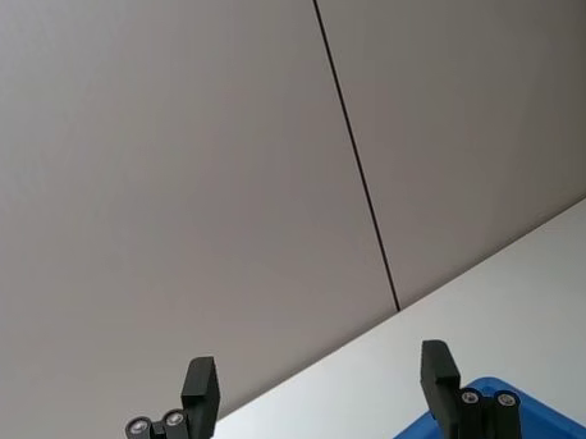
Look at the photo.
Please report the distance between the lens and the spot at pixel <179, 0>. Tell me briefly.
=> Maybe 0.441 meters.
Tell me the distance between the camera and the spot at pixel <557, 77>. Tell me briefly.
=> Its depth is about 0.674 meters.
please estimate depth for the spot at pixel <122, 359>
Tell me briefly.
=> I'd estimate 0.474 meters.
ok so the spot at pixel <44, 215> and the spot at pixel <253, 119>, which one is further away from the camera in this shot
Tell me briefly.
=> The spot at pixel <253, 119> lies farther out.
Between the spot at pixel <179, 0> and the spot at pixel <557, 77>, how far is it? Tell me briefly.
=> 0.517 meters
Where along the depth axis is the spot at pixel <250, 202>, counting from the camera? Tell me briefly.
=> 0.504 meters.
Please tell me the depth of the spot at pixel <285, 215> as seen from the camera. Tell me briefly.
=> It's roughly 0.525 meters from the lens.
